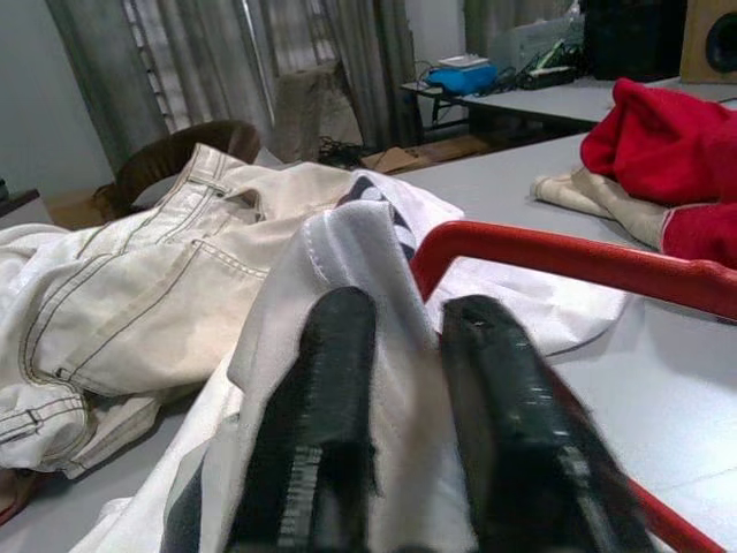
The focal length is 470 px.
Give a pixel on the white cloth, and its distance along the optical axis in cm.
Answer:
(380, 289), 10.2 cm

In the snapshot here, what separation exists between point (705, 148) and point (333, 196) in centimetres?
32.0

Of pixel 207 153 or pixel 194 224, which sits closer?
pixel 194 224

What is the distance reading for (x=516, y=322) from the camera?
0.087 metres

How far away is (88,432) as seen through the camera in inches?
10.72

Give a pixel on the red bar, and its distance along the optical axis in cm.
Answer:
(576, 259), 8.0 cm

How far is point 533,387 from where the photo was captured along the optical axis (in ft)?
0.217

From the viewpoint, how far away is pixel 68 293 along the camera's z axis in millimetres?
283

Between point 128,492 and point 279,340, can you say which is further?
point 128,492

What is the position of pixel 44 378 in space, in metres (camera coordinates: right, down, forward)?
(-0.190, 0.060, 0.271)

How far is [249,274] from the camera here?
1.195 ft

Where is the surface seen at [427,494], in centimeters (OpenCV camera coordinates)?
(1.1, 4.5, 9.5)

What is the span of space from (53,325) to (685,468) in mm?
355

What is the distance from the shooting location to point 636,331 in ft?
1.068

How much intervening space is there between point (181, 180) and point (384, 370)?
46.0 cm

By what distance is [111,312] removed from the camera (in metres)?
0.287

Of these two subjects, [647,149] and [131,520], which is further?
[647,149]

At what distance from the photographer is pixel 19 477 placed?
274mm
